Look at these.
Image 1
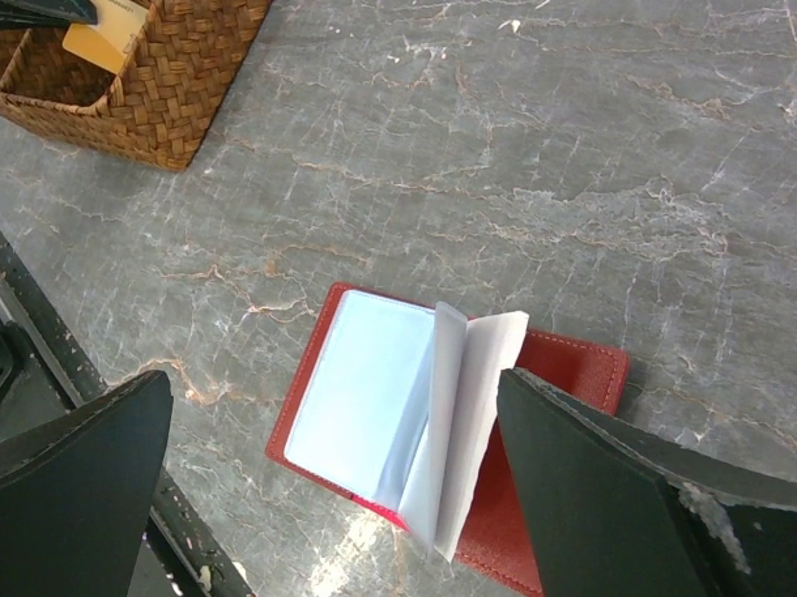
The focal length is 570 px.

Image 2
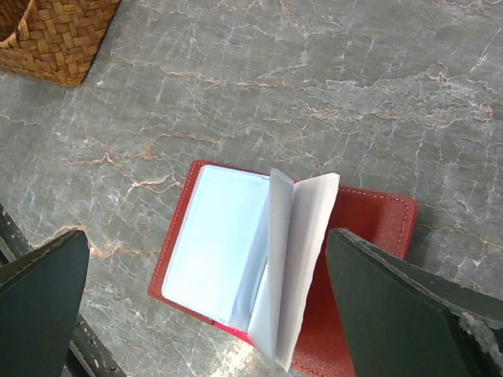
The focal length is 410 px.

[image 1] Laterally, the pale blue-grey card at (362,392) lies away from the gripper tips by 0.013 meters right.
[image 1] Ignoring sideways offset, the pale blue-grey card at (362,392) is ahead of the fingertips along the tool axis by 0.067 meters.
